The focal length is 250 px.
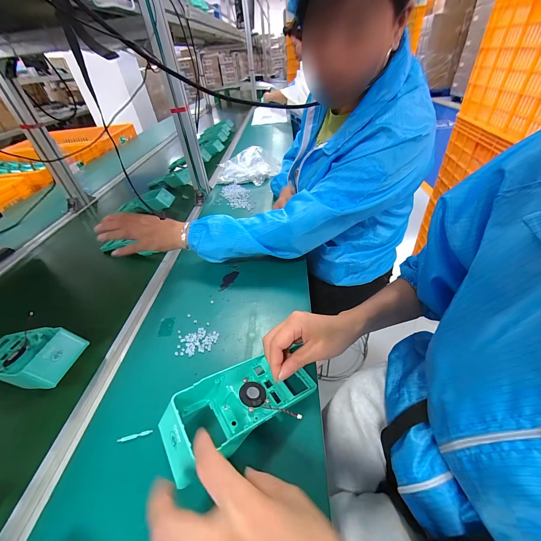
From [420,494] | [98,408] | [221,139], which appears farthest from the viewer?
[221,139]

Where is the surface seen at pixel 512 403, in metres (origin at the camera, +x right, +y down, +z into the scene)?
(0.181, 0.099, 0.188)

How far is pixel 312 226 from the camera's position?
47.2cm

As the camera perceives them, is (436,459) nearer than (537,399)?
No

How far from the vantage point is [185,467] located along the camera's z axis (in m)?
0.251

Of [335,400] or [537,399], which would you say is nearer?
[537,399]

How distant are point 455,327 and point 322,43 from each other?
1.376 feet

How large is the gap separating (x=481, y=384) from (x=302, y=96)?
1795 mm

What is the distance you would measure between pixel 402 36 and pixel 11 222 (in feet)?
3.781

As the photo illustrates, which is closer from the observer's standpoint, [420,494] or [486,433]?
[486,433]

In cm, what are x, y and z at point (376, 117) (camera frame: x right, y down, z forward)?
(18.3, -26.4, 43.3)

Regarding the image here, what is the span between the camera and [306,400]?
328mm

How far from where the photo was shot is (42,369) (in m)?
0.350

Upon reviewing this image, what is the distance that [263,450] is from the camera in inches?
11.12

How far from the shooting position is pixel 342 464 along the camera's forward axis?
0.397 m

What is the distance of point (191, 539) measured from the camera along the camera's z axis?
6.57 inches

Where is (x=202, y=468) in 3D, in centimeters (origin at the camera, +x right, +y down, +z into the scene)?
(-5.3, 15.2, 19.4)

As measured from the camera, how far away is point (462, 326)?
24.4 centimetres

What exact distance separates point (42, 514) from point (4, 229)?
0.885 meters

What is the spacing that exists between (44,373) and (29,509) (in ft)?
0.492

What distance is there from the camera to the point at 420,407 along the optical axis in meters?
0.339

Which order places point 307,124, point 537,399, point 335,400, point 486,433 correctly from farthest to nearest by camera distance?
point 307,124 > point 335,400 > point 486,433 > point 537,399

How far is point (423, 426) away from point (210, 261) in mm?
448
